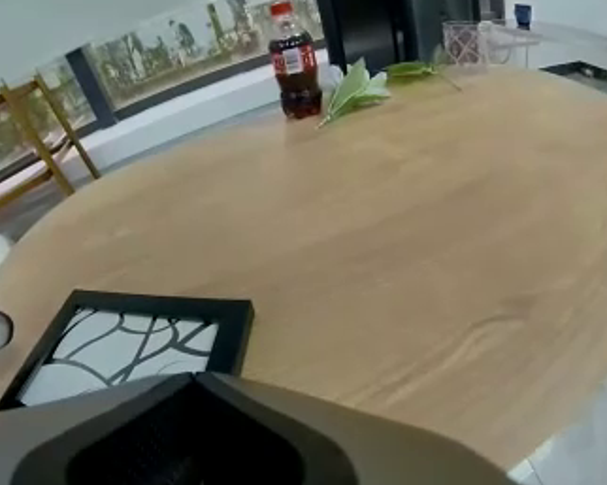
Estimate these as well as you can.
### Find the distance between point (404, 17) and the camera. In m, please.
Approximately 0.681 metres.

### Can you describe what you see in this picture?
A wooden table with rounded edges holds a bottle of dark drink, some green leaves and a framed pattern of curving lines, with a wooden chair and windows behind it.

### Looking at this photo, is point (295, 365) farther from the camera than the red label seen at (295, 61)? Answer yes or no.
No.

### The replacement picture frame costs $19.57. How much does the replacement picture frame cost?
The replacement picture frame costs $19.57.

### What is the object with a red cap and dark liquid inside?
A bottle of soft drink

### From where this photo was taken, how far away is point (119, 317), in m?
Approximately 0.161 metres.

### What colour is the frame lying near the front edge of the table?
The frame is black.

